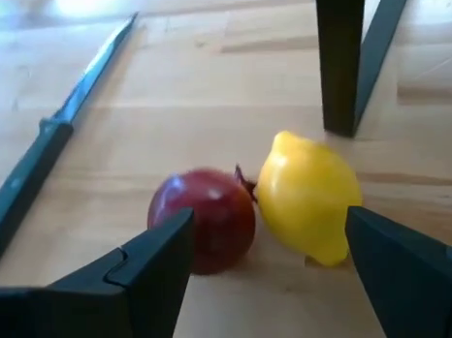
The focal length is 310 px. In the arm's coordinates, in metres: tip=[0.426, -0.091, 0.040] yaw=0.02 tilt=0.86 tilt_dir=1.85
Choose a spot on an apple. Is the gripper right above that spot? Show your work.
Apple: pixel (204, 220)
Spot straight below the gripper: (287, 231)
Gap right in the image ≈ -0.031 m
Gap up in the image ≈ 0.004 m
Image right, in the arm's axes = (cos(yaw), sin(yaw)) = (cos(0.02), sin(0.02)) = (1.000, 0.020)
Image up, in the arm's axes = (-sin(yaw), cos(yaw)) = (-0.020, 1.000)
Move = gap right × image right + gap up × image up = -0.031 × (1.000, 0.020) + 0.004 × (-0.020, 1.000) = (-0.031, 0.003) m
New position = tip + move = (0.426, -0.091) + (-0.031, 0.003) = (0.395, -0.088) m
Distance to move = √((-0.031)² + 0.003²) = 0.031 m
Lined up (within 0.02 m)? 0.031 ≥ 0.02, so no
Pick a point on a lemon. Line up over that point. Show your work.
Lemon: pixel (307, 199)
Spot straight below the gripper: (287, 231)
Gap right in the image ≈ 0.009 m
Gap up in the image ≈ 0.011 m
Image right, in the arm's axes = (cos(yaw), sin(yaw)) = (cos(0.02), sin(0.02)) = (1.000, 0.020)
Image up, in the arm's axes = (-sin(yaw), cos(yaw)) = (-0.020, 1.000)
Move = gap right × image right + gap up × image up = 0.009 × (1.000, 0.020) + 0.011 × (-0.020, 1.000) = (0.009, 0.011) m
New position = tip + move = (0.426, -0.091) + (0.009, 0.011) = (0.435, -0.080) m
Distance to move = √(0.009² + 0.011²) = 0.014 m
Lined up already (within 0.02 m)? 0.014 < 0.02, so yes
